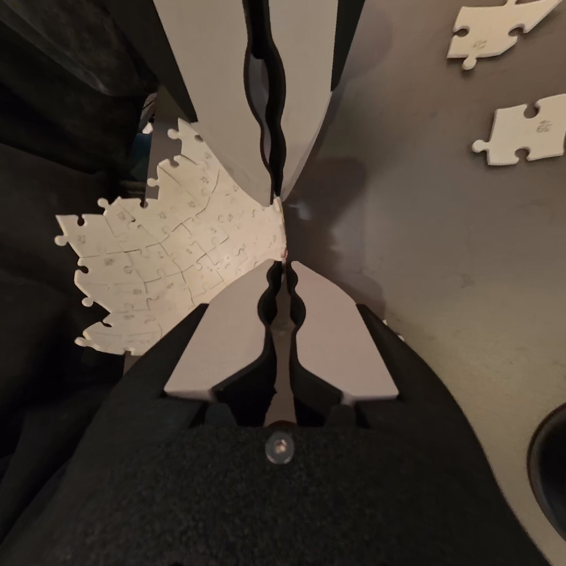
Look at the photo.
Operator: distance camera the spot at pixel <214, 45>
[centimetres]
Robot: It's 7.9 centimetres away.
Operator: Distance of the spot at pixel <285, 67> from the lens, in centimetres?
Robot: Around 9.0 centimetres.
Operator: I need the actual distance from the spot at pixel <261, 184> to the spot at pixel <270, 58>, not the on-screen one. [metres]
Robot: Just about 0.047 metres.
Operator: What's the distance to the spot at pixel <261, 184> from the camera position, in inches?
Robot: Looks like 4.7 inches.
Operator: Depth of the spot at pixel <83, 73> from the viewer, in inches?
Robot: The camera is 8.3 inches from the spot at pixel <83, 73>.
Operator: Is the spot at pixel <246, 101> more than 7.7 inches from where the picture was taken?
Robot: no
